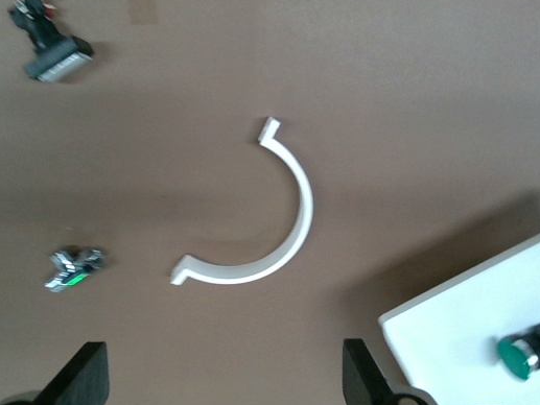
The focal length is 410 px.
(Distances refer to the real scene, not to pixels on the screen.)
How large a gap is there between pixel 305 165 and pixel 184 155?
11.9 centimetres

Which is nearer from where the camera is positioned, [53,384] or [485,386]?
[53,384]

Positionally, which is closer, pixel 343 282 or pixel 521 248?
pixel 521 248

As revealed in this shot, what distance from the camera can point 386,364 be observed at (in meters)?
0.505

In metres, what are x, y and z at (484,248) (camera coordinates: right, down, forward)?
(0.241, 0.052, 0.464)

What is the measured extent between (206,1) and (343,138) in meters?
0.177

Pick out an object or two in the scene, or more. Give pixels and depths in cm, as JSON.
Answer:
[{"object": "button", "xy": [531, 351], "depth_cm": 41.0}]

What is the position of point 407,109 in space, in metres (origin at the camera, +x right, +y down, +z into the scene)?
(0.134, -0.091, 0.397)

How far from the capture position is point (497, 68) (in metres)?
0.394

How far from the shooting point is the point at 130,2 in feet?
1.099

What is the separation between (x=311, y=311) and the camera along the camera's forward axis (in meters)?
0.465

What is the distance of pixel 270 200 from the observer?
0.412m

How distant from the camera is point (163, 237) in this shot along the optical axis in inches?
16.21

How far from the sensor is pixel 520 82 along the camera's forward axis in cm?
40.2

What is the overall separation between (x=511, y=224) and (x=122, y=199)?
41.8cm

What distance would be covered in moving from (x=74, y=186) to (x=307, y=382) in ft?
1.160

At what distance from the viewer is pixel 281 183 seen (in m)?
0.407

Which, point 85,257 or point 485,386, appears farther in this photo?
point 485,386
